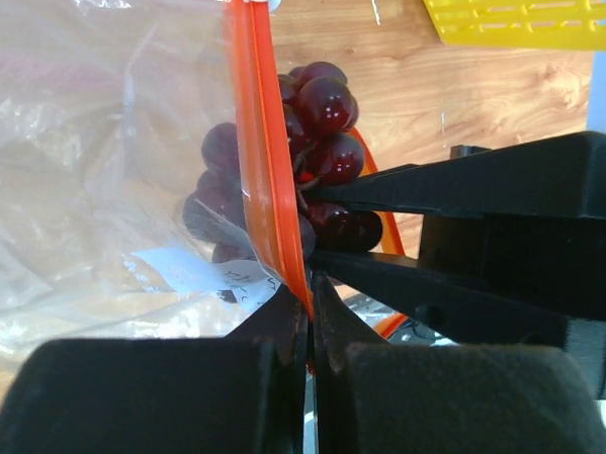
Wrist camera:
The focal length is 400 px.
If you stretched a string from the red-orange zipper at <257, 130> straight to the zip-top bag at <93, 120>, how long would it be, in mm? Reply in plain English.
A straight line from the red-orange zipper at <257, 130> to the zip-top bag at <93, 120> would be 211 mm long.
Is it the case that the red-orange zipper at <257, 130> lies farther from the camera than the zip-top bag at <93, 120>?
No
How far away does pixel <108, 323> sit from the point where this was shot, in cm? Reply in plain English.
From the lens, pixel <108, 323> is about 28.9 cm away.
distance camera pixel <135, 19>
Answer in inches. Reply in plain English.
From the lens, pixel <135, 19> is about 11.1 in away.
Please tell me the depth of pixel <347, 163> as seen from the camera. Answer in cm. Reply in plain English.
Pixel <347, 163> has a depth from the camera of 14.1 cm.
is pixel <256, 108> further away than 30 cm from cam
No
